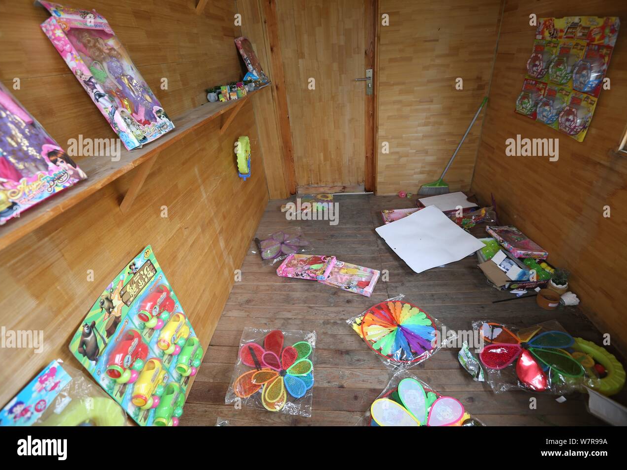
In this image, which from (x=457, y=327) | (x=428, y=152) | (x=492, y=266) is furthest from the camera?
(x=428, y=152)

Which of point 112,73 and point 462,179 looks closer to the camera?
point 112,73

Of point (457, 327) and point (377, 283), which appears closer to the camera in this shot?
point (457, 327)

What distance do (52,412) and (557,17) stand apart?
3190mm

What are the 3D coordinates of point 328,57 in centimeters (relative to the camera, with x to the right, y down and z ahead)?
(14, -170, 294)

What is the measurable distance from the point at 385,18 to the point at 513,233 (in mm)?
2075

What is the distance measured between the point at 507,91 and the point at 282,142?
2.11 meters

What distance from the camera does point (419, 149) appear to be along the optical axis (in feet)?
10.4

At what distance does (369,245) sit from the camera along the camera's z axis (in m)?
2.67

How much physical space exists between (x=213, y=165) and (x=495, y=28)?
2601 mm

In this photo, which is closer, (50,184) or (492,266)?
(50,184)

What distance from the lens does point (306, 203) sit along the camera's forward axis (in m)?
3.37

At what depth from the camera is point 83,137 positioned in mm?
1063

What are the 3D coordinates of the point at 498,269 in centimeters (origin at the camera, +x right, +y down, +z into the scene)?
(129, 24, 216)

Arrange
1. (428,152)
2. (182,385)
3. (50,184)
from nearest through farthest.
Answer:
1. (50,184)
2. (182,385)
3. (428,152)

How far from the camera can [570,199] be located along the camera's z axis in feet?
6.32

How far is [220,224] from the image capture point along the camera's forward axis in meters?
2.18

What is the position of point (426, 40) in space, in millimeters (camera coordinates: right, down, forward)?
(988, -1707, 2714)

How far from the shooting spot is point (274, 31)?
2.85m

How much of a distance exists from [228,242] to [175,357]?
959 mm

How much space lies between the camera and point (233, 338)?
1.96 metres

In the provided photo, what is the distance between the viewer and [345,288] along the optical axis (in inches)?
87.7

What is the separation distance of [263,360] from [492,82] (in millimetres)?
2991
